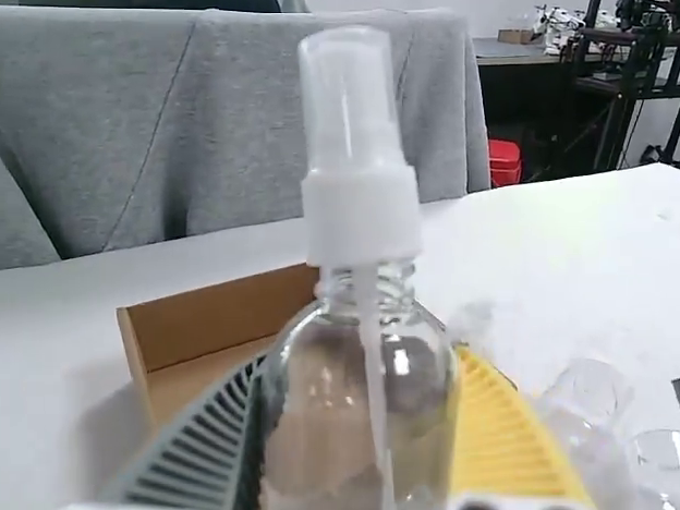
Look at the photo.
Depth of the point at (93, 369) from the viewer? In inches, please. 12.2 in.
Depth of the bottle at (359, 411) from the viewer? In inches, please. 3.7 in.
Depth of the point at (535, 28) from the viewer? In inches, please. 80.3 in.
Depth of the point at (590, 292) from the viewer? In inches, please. 15.5 in.
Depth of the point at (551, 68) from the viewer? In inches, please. 83.2 in.
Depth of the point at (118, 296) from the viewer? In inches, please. 14.9 in.
